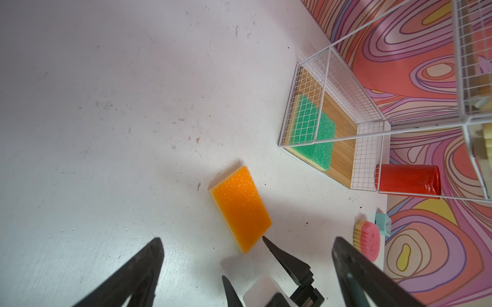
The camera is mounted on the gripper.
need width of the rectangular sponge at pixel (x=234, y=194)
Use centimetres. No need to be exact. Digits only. 7
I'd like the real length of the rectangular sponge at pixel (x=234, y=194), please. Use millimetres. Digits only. 117
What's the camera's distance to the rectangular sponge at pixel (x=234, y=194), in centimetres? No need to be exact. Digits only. 27
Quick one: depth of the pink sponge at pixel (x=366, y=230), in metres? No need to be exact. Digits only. 0.49
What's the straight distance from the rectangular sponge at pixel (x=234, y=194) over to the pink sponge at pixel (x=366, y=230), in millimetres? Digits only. 452
